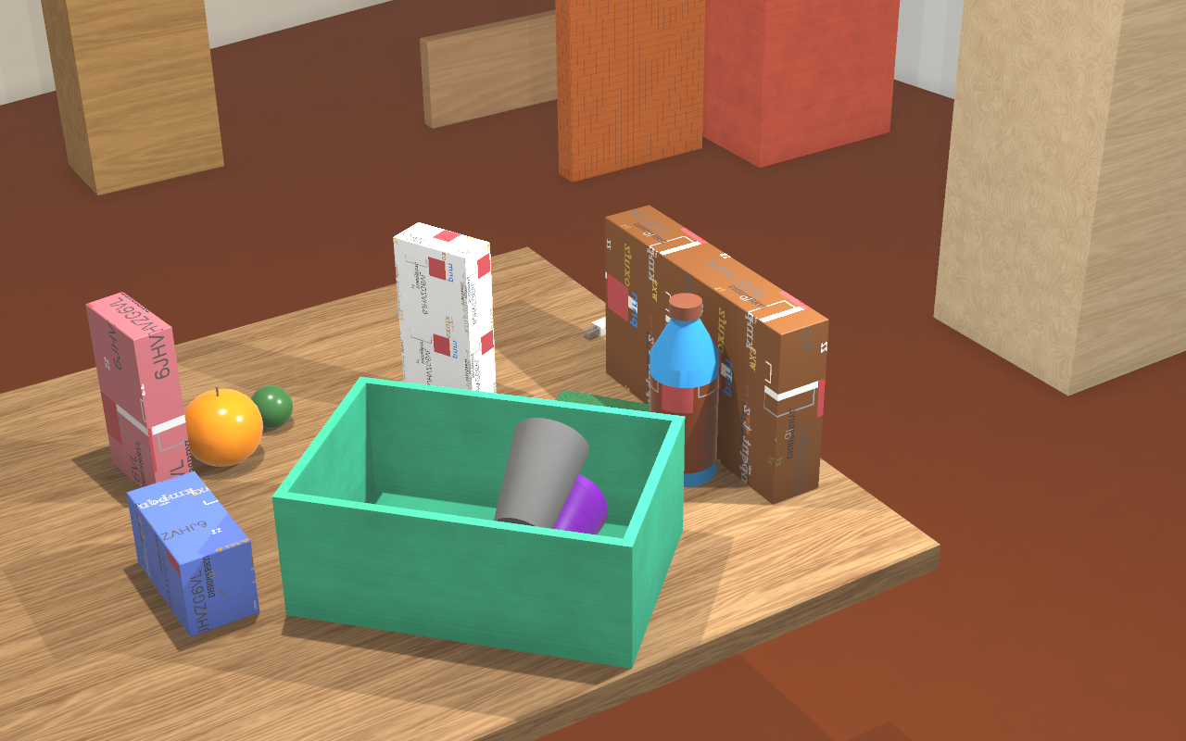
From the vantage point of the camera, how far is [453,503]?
163.9cm

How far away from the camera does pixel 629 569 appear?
4.550ft

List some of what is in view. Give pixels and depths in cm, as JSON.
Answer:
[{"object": "cup", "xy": [540, 472], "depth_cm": 146.6}]

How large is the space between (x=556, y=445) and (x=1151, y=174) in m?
1.90

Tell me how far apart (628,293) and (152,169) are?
2.53 meters

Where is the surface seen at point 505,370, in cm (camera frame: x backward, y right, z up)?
(-185.9, -9.2, 0.0)

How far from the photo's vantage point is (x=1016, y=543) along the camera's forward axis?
2.80 m

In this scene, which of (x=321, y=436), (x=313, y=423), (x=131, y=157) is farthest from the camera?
(x=131, y=157)

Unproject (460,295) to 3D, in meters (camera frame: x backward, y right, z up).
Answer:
(-1.691, -0.126, 0.072)

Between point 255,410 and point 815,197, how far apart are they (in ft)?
8.01

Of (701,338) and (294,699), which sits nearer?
(294,699)

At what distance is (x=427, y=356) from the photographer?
1.75 m

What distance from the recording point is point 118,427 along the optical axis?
5.464ft

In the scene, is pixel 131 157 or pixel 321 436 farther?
pixel 131 157

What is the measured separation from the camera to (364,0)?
5.12 meters

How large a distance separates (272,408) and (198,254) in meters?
2.08

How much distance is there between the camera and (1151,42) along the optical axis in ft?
9.52

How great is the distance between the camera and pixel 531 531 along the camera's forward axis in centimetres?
139.6
